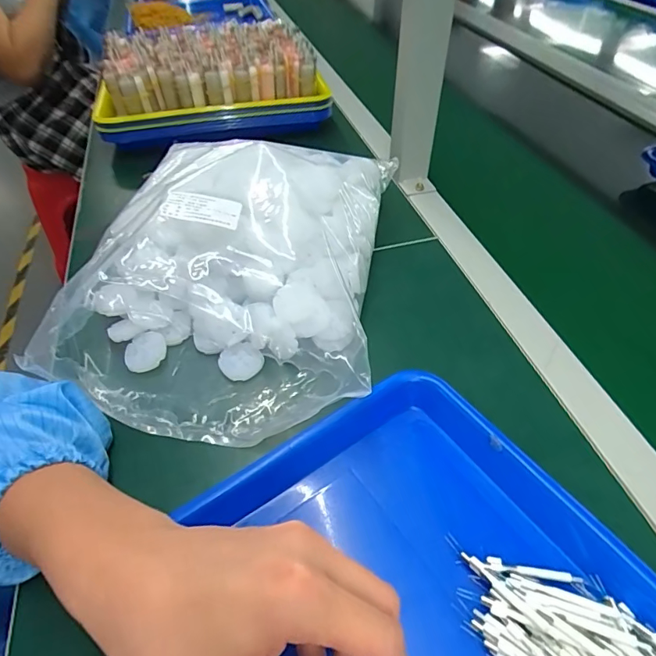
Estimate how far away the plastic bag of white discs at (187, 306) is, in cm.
41.9
